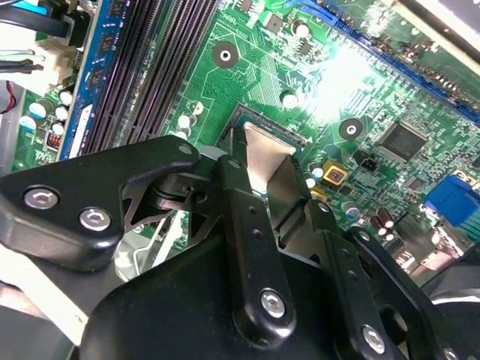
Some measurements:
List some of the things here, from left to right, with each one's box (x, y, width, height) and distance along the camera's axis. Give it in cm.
- black cable: [0, 6, 70, 32], 9.6 cm
- black cable: [0, 64, 43, 10], 11.6 cm
- white cable connector: [2, 38, 74, 58], 12.2 cm
- green motherboard: [12, 89, 49, 82], 16.4 cm
- green motherboard: [14, 0, 466, 229], 16.0 cm
- blue RAM module: [58, 0, 72, 160], 11.0 cm

